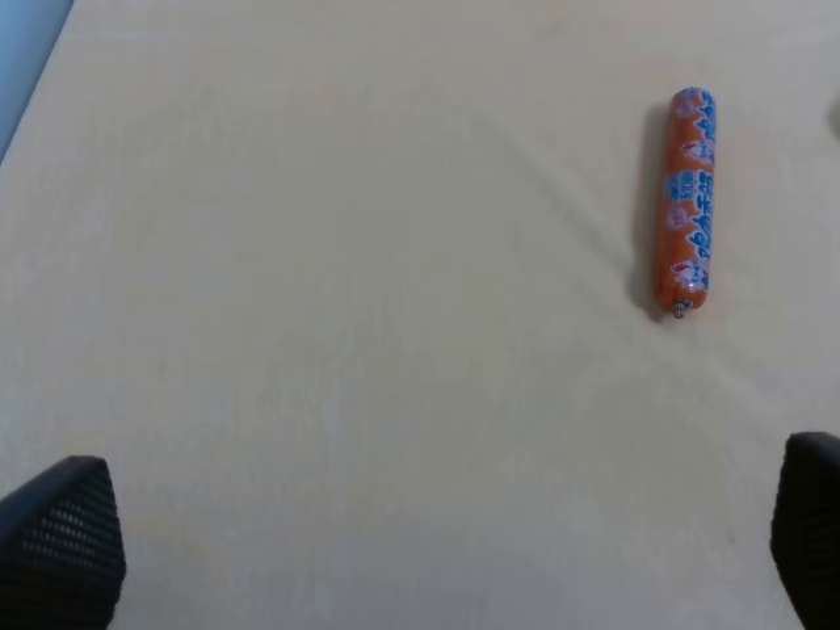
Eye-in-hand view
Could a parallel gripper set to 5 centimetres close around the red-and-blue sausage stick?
yes

